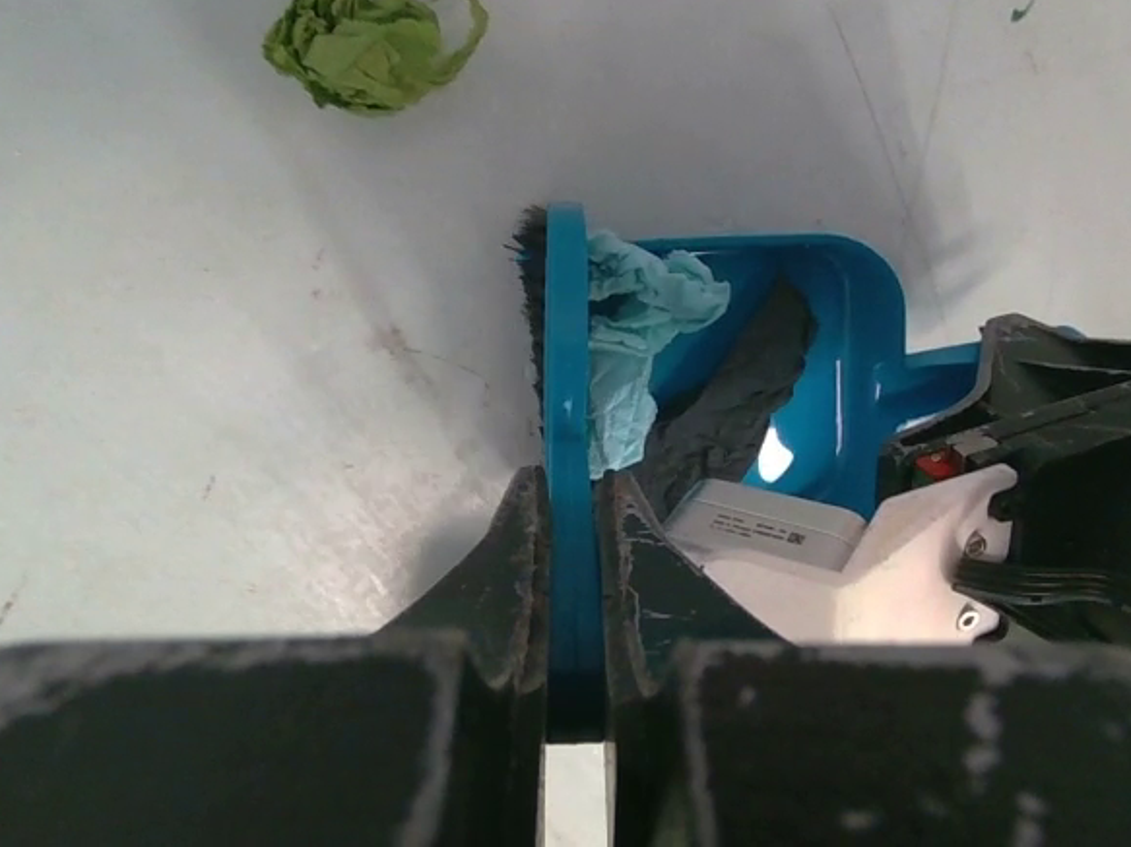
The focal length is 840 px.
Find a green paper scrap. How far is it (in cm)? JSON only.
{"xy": [354, 41], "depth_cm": 18.6}
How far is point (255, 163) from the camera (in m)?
0.208
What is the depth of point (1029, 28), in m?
0.286
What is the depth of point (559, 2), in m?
0.224
